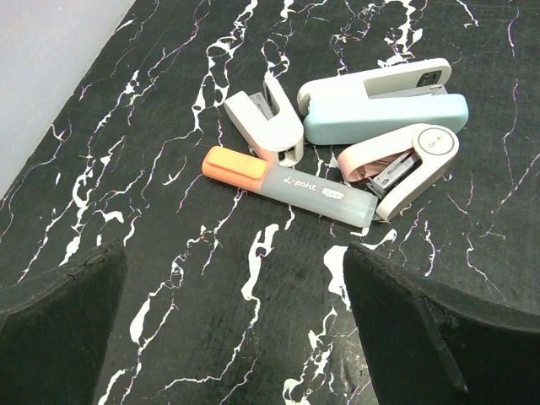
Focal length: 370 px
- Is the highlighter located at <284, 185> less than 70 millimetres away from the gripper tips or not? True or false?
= false
